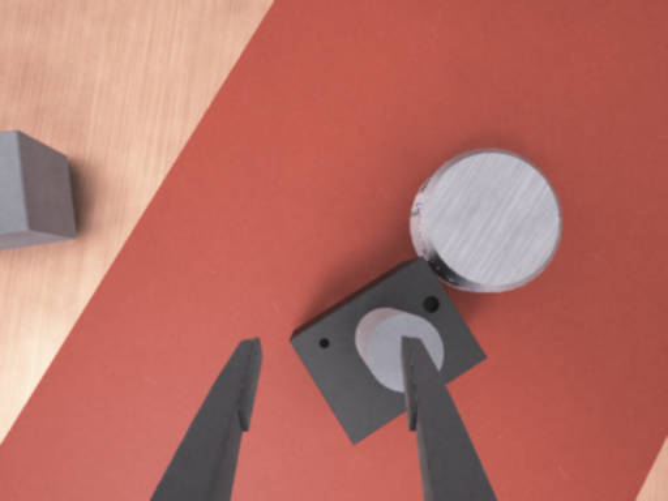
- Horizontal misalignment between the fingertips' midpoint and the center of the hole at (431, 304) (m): 0.06
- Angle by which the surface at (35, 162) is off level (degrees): 90
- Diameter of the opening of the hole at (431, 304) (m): 0.01
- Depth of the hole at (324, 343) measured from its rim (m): 0.01
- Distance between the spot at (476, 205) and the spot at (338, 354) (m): 0.12
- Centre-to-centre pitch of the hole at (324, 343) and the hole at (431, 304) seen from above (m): 0.06
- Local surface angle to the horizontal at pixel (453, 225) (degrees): 0
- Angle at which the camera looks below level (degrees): 85
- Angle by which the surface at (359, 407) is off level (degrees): 0
